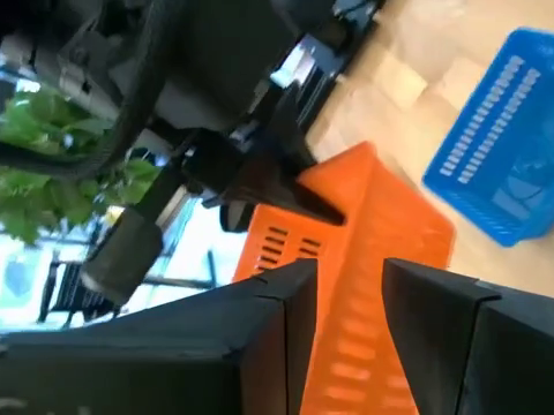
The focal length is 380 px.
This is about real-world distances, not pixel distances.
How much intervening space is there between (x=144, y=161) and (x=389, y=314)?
1.563ft

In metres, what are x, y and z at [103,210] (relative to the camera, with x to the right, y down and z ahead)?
(-0.223, 0.004, 0.509)

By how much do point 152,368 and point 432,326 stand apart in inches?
2.13

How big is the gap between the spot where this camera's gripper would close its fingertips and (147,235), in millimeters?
89

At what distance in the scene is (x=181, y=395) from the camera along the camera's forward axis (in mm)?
36

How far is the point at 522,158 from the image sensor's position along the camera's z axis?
0.324m

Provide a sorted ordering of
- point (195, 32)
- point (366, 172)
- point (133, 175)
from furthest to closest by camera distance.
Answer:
point (133, 175), point (366, 172), point (195, 32)

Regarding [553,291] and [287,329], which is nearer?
[287,329]

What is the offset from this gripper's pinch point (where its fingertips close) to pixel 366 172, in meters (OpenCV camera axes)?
(0.021, -0.037, 0.069)

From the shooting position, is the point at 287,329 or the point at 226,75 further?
the point at 226,75

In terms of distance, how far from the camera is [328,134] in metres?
0.651

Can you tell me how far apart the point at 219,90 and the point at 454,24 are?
0.423 m

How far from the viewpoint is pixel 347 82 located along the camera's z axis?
635mm

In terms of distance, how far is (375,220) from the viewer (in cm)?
17.9

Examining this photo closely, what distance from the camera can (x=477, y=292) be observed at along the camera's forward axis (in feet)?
0.206

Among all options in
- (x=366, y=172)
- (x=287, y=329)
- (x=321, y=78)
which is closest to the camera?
(x=287, y=329)

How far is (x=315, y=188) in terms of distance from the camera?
0.668 ft

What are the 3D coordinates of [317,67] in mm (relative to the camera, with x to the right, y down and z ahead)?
(77, -260, 690)

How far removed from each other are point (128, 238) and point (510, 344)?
140mm

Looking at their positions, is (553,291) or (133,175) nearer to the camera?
(553,291)

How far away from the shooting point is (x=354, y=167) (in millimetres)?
184

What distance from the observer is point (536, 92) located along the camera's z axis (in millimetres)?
320

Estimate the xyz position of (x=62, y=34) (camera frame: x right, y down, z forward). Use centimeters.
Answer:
(-8.6, -7.1, 16.1)

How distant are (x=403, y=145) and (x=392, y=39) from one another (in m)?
0.187

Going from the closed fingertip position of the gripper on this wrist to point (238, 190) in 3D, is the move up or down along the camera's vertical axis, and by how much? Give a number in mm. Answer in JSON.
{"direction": "up", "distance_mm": 28}

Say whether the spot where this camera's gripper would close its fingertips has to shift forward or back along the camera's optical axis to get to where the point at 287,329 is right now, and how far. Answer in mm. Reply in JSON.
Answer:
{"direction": "back", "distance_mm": 43}

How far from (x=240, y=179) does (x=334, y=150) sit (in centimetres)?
46.9
